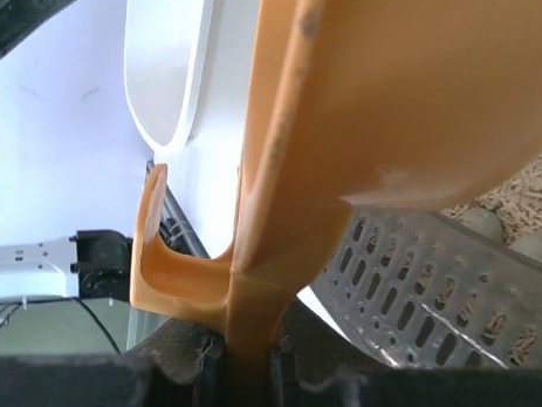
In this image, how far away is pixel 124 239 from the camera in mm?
609

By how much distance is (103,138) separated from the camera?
83.4 centimetres

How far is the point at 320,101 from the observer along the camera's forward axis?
68mm

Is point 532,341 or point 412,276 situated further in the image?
point 412,276

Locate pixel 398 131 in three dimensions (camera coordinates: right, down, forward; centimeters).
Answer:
(1.9, -1.1, 7.1)

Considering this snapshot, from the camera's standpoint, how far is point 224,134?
15.79 inches

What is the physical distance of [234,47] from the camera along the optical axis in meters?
0.352

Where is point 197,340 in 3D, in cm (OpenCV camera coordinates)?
(-1.5, 2.7, 9.0)

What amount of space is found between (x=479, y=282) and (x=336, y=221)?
8.6cm

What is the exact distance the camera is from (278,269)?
0.088 metres

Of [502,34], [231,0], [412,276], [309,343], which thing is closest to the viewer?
[502,34]

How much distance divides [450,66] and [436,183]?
21 millimetres

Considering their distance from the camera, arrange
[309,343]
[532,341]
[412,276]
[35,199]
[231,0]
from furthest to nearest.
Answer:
1. [35,199]
2. [231,0]
3. [412,276]
4. [532,341]
5. [309,343]

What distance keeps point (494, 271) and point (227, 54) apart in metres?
0.269

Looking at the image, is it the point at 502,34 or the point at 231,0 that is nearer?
the point at 502,34

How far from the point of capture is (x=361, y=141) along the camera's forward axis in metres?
0.072

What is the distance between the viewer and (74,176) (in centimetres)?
84.2

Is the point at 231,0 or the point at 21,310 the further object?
the point at 21,310

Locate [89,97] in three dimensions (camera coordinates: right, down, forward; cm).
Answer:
(-31.8, -18.4, 79.1)

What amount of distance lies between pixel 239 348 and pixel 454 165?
0.172ft

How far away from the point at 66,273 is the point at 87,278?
26 mm

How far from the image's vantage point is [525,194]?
0.190m

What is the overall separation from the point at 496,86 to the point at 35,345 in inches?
43.05
